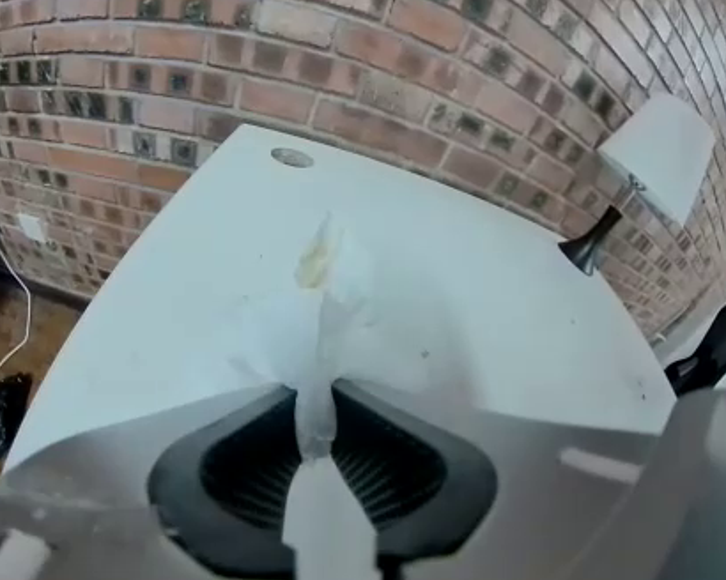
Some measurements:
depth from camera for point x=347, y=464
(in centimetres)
10.3 cm

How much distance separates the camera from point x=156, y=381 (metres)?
0.104 m

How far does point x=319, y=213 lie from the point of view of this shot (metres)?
0.250 m

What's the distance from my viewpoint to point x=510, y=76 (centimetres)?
33.8 cm

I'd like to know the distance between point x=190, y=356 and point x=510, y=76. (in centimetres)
54.8 cm

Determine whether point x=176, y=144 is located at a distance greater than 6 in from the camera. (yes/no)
yes

